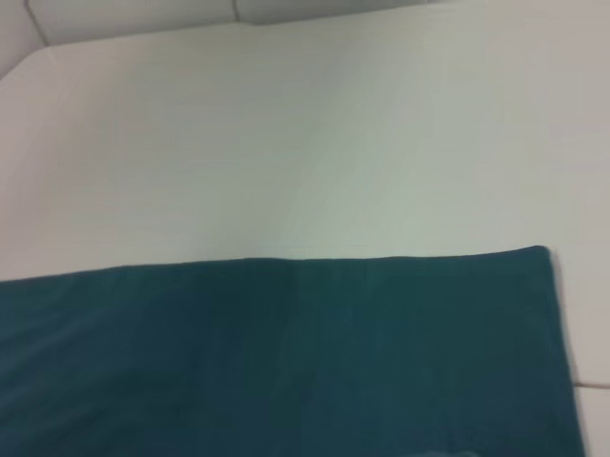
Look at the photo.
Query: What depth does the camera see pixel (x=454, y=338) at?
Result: 37.8 cm
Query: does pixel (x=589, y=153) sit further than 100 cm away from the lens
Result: no
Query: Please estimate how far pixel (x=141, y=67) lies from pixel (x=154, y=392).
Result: 55.7 cm
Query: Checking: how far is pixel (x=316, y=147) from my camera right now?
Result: 57.8 cm
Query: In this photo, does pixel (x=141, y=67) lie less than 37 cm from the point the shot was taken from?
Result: no
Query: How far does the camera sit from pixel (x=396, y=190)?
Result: 50.1 cm
